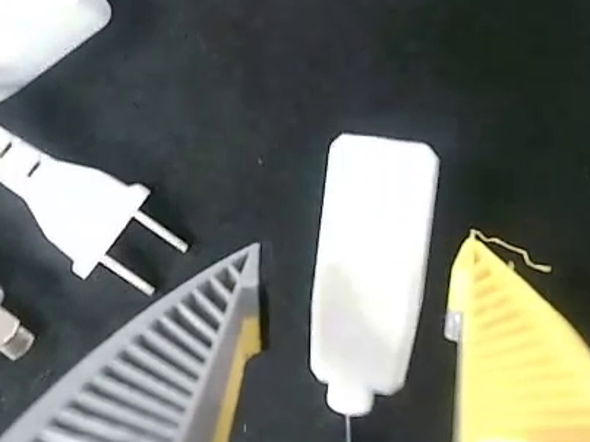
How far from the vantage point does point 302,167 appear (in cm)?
16.2

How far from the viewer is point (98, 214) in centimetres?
14.8

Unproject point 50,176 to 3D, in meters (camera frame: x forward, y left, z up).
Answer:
(0.148, 0.054, 0.010)

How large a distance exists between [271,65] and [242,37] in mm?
11

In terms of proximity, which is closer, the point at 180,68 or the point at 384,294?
the point at 384,294

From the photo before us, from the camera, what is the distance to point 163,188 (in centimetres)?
16.5

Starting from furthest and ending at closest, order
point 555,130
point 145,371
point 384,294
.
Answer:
point 555,130
point 384,294
point 145,371

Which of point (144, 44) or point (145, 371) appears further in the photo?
point (144, 44)

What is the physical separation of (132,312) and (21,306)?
28 millimetres

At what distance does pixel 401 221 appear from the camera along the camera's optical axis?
0.437 feet

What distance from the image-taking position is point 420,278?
134 mm

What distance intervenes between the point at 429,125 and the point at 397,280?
0.046 m

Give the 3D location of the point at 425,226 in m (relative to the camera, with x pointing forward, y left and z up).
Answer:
(0.133, -0.026, -0.001)

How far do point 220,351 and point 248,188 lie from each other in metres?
0.067

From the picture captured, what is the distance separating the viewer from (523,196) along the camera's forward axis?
15.7 centimetres

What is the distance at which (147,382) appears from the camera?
3.70 inches

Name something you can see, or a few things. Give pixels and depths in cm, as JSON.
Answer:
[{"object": "loose plug", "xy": [68, 205], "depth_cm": 14.8}, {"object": "white socket block", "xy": [375, 217], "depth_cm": 13.4}]

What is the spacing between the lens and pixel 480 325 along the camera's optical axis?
10.7 centimetres
